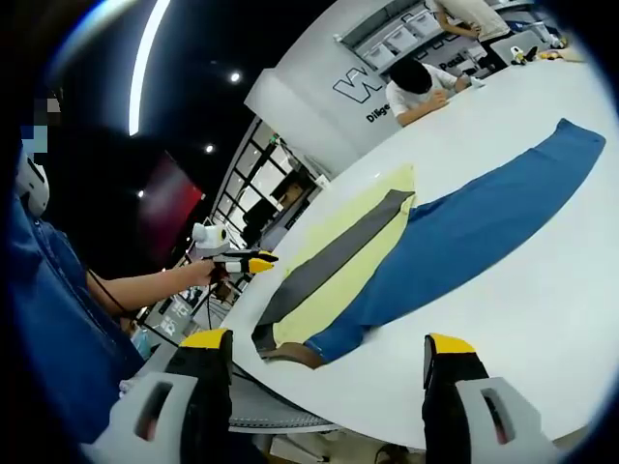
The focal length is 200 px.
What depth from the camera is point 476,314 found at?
128mm

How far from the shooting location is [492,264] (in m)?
0.148

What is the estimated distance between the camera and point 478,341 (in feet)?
0.357

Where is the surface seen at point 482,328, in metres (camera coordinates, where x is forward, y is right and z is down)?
(0.115, 0.129, 0.070)

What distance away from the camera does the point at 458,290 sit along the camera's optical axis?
16.1cm

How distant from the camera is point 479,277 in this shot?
0.500 feet

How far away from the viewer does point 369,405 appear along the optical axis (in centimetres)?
12.6

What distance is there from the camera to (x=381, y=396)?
0.127 meters

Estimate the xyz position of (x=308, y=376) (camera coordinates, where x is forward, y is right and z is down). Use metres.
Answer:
(0.197, -0.015, 0.154)

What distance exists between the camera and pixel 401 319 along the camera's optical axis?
0.186 m

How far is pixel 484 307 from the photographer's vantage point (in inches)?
4.98
